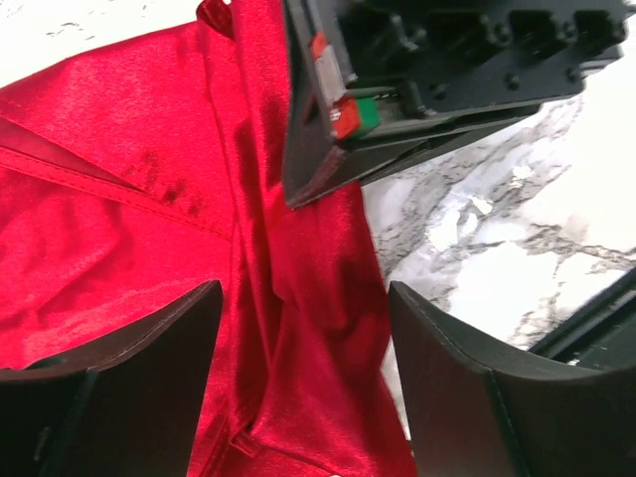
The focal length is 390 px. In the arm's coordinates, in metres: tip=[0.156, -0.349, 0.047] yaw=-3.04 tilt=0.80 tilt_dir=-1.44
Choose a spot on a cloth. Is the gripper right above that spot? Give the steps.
Cloth: at (142, 144)
Going straight down, the gripper lands at: (304, 291)
Gap right in the image ~ -0.072 m
Gap up in the image ~ 0.061 m
Image right, in the arm's axes = (cos(yaw), sin(yaw)) = (cos(-3.04), sin(-3.04)) = (-0.995, -0.101)
Image up, in the arm's axes = (-sin(yaw), cos(yaw)) = (0.101, -0.995)
Move = gap right * image right + gap up * image up = -0.072 * (-0.995, -0.101) + 0.061 * (0.101, -0.995) = (0.078, -0.053) m
Goal = tip + move = (0.156, -0.349) + (0.078, -0.053) = (0.234, -0.402) m
Distance to move = sqrt(0.078**2 + (-0.053)**2) = 0.094 m
Lined up (within 0.02 m)? 0.094 >= 0.02, so no
